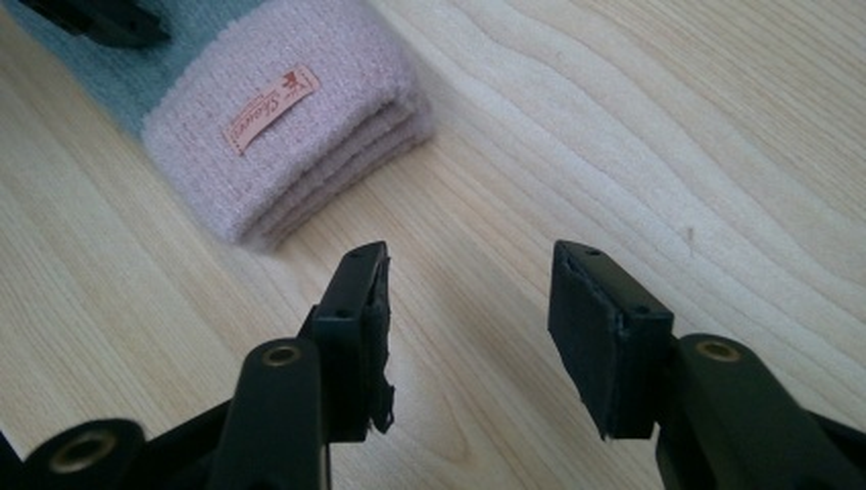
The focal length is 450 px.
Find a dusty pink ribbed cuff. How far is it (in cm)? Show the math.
Position in the image: (358, 121)
Edges: (176, 189), (392, 35)
Apparent size = sqrt((392 - 176)^2 + (189 - 35)^2) = 265 px
Actual size: about 8.0 cm
Distance from the camera = focal length * actual size / apparent size = 450 * 8.0 / 265 = 13.6 cm
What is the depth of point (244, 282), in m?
0.16
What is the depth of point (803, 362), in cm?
13.6
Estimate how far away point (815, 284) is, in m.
0.14
